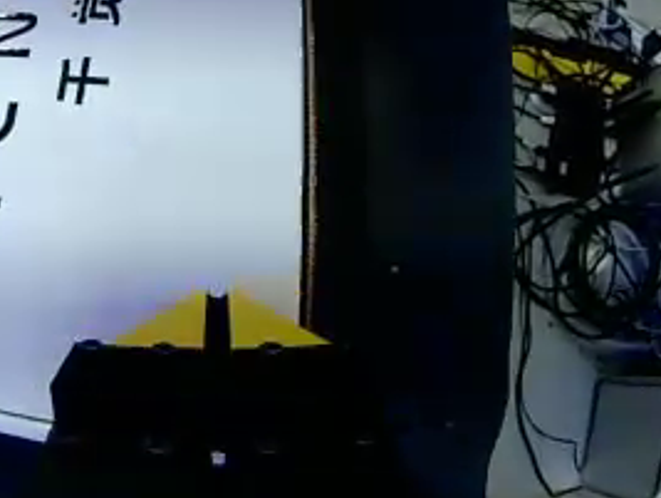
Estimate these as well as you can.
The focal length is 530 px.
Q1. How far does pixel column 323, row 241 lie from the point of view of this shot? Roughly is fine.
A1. 7 inches

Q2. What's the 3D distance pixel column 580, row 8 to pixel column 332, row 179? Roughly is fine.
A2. 51 inches

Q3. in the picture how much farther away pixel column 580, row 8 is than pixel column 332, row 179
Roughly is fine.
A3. 38 inches

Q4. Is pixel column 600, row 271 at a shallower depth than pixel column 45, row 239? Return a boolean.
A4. False

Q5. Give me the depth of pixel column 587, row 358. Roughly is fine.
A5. 36 inches

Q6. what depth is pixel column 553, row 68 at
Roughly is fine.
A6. 41 inches

